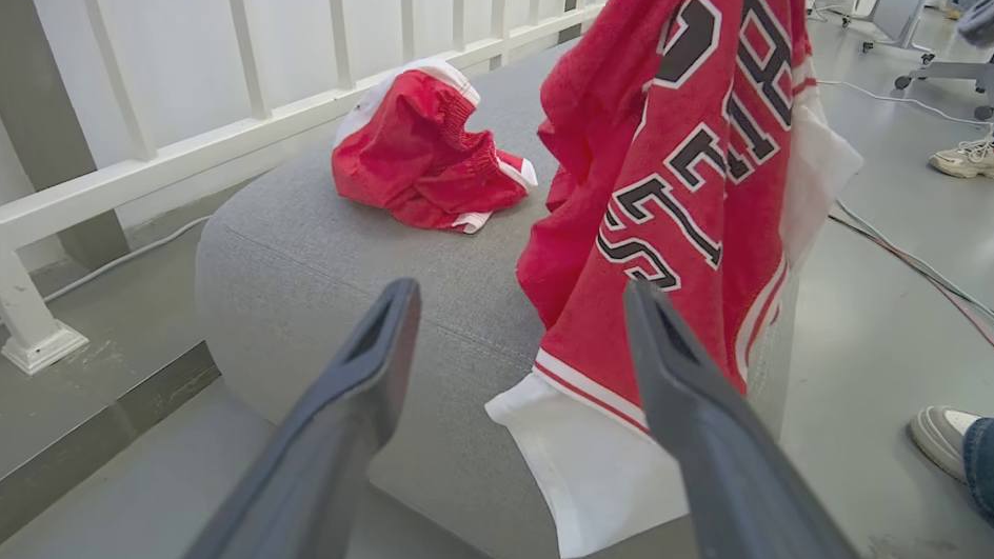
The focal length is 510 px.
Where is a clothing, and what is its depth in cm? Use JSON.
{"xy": [417, 166], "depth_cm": 41.5}
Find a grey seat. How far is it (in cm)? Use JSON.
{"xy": [305, 251], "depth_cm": 44.7}
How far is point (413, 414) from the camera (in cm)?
41.0
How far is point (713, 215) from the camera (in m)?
0.24
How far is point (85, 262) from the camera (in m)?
0.80
